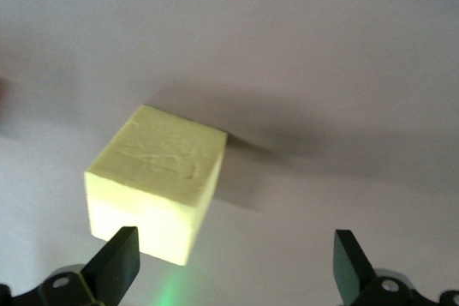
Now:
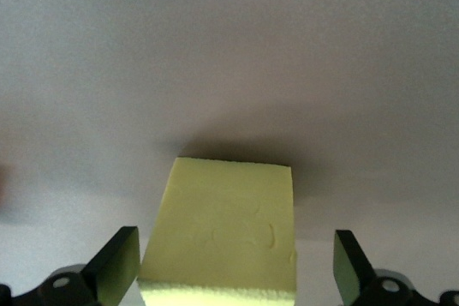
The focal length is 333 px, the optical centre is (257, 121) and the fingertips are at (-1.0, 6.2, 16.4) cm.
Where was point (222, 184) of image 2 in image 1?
[170, 130]
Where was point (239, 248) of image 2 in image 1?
[166, 172]
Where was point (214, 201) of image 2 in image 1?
[159, 139]
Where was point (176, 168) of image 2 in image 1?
[139, 111]
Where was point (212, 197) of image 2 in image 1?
[159, 137]
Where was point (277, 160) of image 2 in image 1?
[219, 126]
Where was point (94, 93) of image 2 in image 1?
[92, 38]
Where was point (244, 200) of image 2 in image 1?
[182, 144]
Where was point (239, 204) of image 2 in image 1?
[177, 146]
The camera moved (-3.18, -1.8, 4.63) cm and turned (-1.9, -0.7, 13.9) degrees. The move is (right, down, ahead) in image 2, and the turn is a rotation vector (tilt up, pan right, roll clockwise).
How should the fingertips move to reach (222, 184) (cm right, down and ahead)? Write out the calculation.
Match in image 1: (170, 130)
Lens distortion: small
Corrected for the turn = (170, 130) rotated by (1.9, 0.7, -13.9) degrees = (178, 139)
Disparity in y = 139 − 184 = -45 px
Pixels from centre = 139 − 121 = 18 px
Depth = (focal length × move down − pixels from centre × move ahead) / disparity = (333 × (-1.8) − 18 × 4.63) / (-45) = (-599.4 − 83.34) / (-45) = -682.74 / (-45) = 15.2 cm
Right of the camera = (x − centre x) × depth / focal length = (222 − 257) × 15.2 / 333 = -1.6 cm
Down from the camera = (y − centre y) × depth / focal length = (184 − 121) × 15.2 / 333 = 2.9 cm
Offset = (right, down, depth) − fingertips = (-1.6, 2.9, 15.2) − (-1.0, 6.2, 16.4) = (-0.6, -3.3, -1.2) cm
Between the fingers? no
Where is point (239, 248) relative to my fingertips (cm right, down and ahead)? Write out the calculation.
Match in image 1: (166, 172)
Lens distortion: small
Corrected for the turn = (166, 172) rotated by (1.9, 0.7, -13.9) degrees = (184, 180)
Disparity in y = 180 − 248 = -68 px
Pixels from centre = 180 − 121 = 59 px
Depth = (focal length × move down − pixels from centre × move ahead) / disparity = (333 × (-1.8) − 59 × 4.63) / (-68) = (-599.4 − 273.17) / (-68) = -872.57 / (-68) = 12.8 cm
Right of the camera = (x − centre x) × depth / focal length = (239 − 257) × 12.8 / 333 = -0.7 cm
Down from the camera = (y − centre y) × depth / focal length = (248 − 121) × 12.8 / 333 = 4.9 cm
Offset = (right, down, depth) − fingertips = (-0.7, 4.9, 12.8) − (-1.0, 6.2, 16.4) = (0.3, -1.3, -3.6) cm
Between the fingers? maybe
